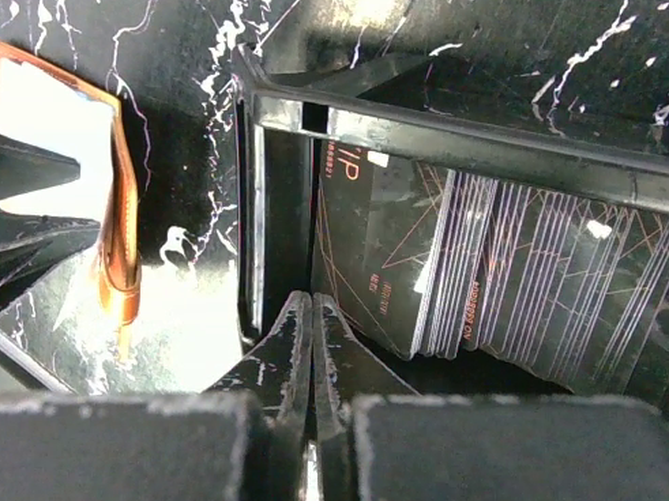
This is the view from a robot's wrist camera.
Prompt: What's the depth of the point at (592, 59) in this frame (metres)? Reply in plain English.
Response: Along the camera's viewing axis, the point at (592, 59) is 0.162 m out.

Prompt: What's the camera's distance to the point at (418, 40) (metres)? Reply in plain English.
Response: In camera coordinates, the point at (418, 40) has a depth of 0.181 m.

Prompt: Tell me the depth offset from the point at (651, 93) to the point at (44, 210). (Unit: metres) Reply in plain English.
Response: The range offset of the point at (44, 210) beyond the point at (651, 93) is 0.143 m.

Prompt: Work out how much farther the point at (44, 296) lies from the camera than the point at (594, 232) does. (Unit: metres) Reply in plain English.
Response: Along the depth axis, the point at (44, 296) lies beyond the point at (594, 232) by 0.191 m.

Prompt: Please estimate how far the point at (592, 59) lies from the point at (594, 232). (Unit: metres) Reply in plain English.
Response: The point at (594, 232) lies at a distance from the point at (592, 59) of about 0.053 m.

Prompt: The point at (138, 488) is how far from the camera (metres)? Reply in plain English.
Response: The estimated depth of the point at (138, 488) from the camera is 0.031 m.

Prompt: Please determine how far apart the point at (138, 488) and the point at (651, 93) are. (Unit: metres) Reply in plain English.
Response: The distance separating the point at (138, 488) and the point at (651, 93) is roughly 0.178 m.

